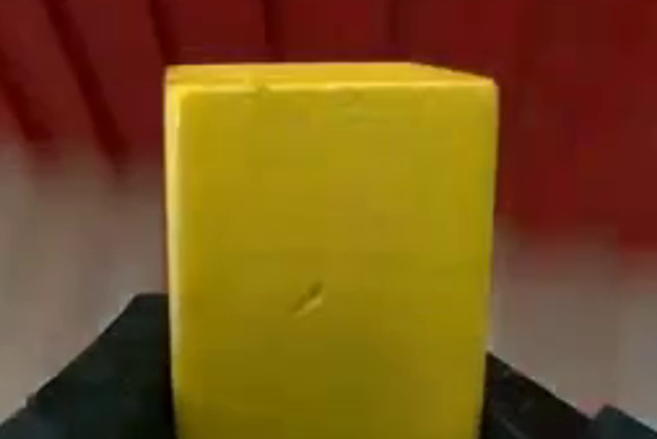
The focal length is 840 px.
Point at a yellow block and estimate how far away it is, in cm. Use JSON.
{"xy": [333, 157], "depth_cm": 7.5}
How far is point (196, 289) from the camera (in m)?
0.078
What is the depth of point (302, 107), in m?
0.074
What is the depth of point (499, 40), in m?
0.200
